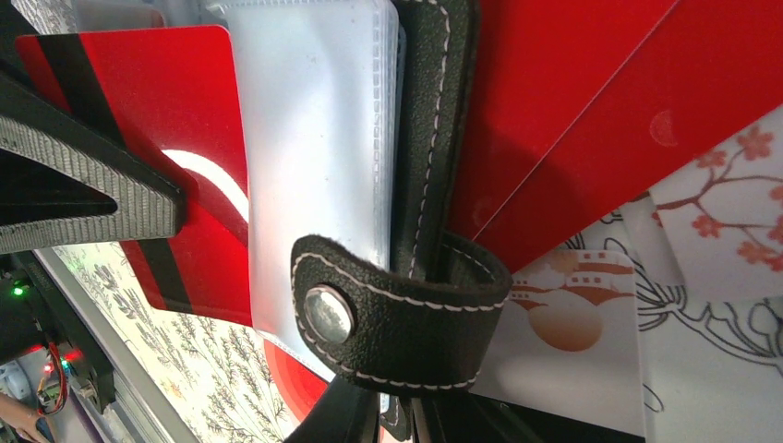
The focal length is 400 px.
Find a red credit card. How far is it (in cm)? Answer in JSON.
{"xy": [556, 46], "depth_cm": 5.7}
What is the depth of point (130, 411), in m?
0.291
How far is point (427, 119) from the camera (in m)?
0.066
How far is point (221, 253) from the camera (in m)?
0.114
